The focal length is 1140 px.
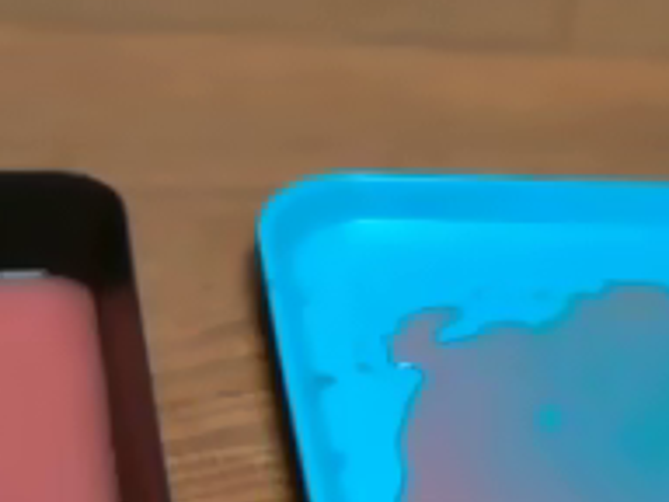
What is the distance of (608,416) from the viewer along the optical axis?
38.3cm

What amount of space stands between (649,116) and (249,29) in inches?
8.73

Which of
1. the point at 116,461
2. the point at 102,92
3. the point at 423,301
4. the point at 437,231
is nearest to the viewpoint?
the point at 116,461

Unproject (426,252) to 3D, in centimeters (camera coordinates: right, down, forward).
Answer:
(3.8, 0.0, 45.7)

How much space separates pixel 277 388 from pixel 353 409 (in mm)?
27

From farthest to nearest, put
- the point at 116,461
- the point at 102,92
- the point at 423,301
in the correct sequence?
the point at 102,92 → the point at 423,301 → the point at 116,461

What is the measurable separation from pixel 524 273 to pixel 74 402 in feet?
0.587

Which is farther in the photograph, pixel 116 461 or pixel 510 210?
pixel 510 210

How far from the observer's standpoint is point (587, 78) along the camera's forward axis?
634 millimetres

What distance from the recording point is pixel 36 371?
14.71 inches

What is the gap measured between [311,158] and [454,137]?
7.7 cm

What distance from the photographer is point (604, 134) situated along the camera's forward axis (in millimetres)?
573

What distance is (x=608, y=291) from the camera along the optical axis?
1.466 ft

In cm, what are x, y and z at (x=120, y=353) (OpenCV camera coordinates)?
(-6.3, 3.1, 36.4)

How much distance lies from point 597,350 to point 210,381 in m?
0.139

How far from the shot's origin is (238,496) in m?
0.341

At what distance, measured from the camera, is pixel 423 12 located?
634mm

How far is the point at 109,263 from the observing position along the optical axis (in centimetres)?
39.4

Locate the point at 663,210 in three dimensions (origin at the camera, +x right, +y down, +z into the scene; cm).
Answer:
(14.9, -1.8, 49.8)

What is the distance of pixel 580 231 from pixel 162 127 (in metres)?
0.191

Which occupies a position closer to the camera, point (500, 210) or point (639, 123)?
point (500, 210)

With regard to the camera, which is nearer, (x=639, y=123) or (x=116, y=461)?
(x=116, y=461)

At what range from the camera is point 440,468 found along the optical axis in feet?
1.165
